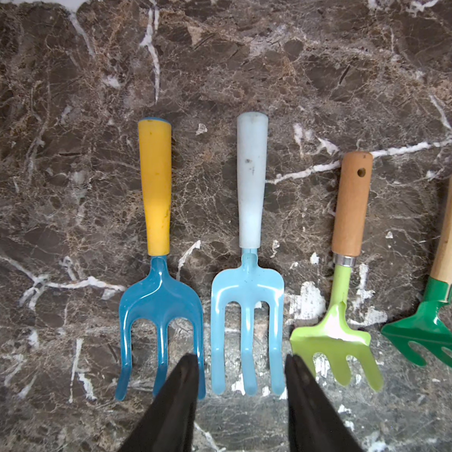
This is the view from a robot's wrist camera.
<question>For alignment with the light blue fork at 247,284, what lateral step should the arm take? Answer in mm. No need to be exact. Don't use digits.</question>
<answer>Right six millimetres.</answer>
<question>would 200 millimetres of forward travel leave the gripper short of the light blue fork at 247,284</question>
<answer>No.</answer>
